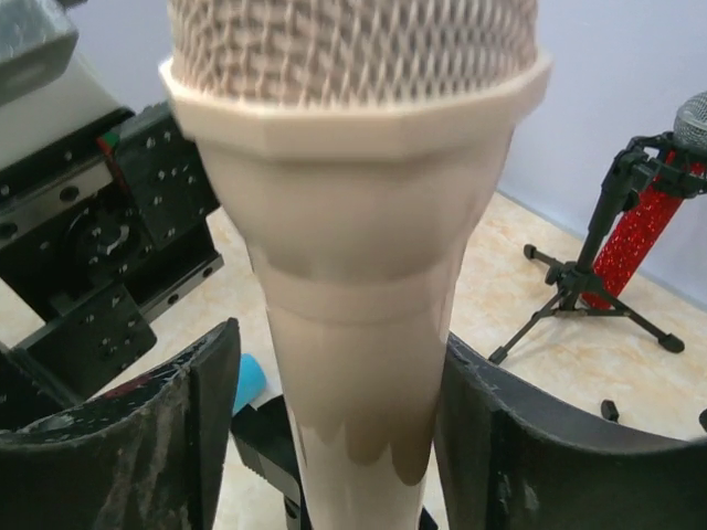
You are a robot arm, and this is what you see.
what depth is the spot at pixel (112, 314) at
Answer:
Depth: 0.178 meters.
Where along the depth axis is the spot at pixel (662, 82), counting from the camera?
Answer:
0.510 meters from the camera.
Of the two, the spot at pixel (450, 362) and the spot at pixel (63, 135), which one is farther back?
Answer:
The spot at pixel (63, 135) is the farther one.
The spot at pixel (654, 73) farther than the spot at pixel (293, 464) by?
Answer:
That's about 0.347 meters.
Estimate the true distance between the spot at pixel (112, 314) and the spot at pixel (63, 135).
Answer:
Best guess: 0.069 meters.
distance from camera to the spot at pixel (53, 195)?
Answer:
0.142 meters or so.
